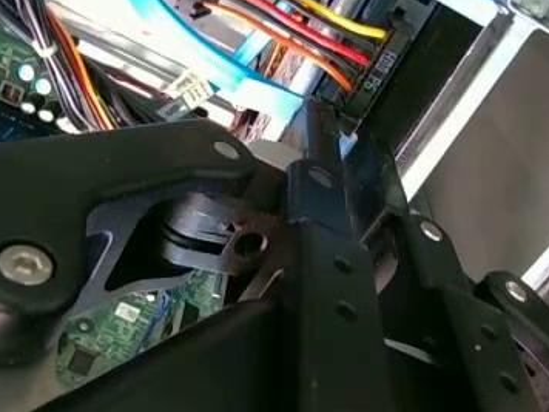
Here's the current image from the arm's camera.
What's the distance to the spot at pixel [99, 30] from the camera position? (in mm) A rough figure will do. Leave out the unit. 303
Depth to the spot at pixel [40, 116], please. (in mm) A rough figure will do. Leave out the unit. 300
Which is farther out, the spot at pixel [99, 330] or the spot at pixel [0, 185]? spot at pixel [99, 330]
